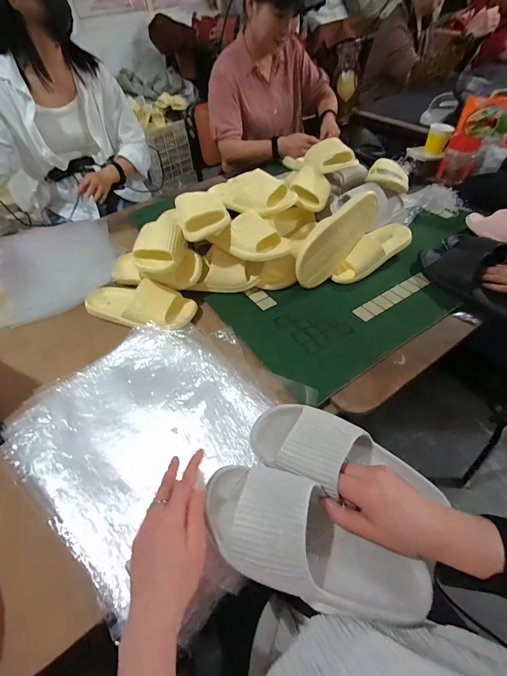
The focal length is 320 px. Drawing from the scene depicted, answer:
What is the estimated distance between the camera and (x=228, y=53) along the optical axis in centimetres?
123.2

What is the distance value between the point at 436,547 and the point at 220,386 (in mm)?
350

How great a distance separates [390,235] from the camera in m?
0.81

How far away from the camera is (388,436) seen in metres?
1.22

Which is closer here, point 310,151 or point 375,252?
point 375,252

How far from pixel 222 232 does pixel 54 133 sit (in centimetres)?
85.9

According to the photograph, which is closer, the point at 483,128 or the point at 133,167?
the point at 483,128

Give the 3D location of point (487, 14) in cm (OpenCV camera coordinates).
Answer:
(110.2, -152.4, 148.9)

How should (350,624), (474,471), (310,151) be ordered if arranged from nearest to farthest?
(350,624)
(310,151)
(474,471)

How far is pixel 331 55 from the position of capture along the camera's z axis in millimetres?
2019

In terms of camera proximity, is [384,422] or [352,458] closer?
[352,458]

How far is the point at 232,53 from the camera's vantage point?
1227 mm

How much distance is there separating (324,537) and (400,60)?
221.1 cm

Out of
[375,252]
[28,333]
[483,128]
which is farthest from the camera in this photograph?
[483,128]

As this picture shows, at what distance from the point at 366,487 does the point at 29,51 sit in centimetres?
145.1

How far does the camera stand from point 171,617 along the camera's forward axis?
0.29m

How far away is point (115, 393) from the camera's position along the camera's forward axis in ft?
1.85

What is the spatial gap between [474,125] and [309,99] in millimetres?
687

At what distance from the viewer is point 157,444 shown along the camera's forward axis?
0.50 meters

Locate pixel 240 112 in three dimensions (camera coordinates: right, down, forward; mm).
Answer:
(-54, -908, 1272)

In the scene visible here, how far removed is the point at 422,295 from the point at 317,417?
46.4cm

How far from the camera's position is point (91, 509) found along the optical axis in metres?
0.44

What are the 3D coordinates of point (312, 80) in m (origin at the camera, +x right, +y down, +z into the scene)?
(0.255, -1.112, 1.363)
